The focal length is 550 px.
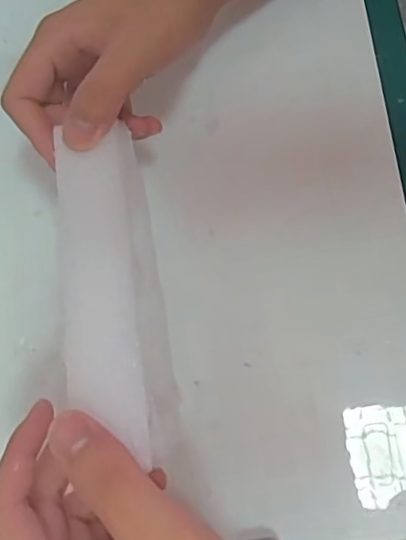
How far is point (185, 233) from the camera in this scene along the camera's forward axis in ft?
1.093

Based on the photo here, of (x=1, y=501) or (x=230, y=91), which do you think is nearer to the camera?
(x=1, y=501)

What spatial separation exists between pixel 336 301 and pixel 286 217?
56 mm

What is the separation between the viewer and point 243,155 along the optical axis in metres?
0.334

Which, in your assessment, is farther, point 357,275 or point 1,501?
point 357,275

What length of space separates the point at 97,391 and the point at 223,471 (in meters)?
0.080

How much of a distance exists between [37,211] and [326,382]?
198mm

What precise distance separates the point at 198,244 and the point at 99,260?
60mm

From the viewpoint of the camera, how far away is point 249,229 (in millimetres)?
334

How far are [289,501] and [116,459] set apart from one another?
5.28 inches

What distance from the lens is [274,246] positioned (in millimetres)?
333

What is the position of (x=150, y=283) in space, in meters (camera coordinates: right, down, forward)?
(-0.031, 0.005, 0.334)

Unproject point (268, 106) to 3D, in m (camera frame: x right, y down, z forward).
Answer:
(0.042, -0.105, 0.337)

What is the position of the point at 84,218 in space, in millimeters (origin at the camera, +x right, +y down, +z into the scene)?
(-72, -34, 338)

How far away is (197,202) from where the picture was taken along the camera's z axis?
0.334 meters

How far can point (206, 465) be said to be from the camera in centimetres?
32.2

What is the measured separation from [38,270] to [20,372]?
5.7cm

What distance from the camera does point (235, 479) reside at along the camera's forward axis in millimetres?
322

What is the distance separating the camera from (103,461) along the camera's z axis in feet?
0.714

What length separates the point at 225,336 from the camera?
33.0 cm

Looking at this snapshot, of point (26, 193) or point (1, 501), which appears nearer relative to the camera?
point (1, 501)
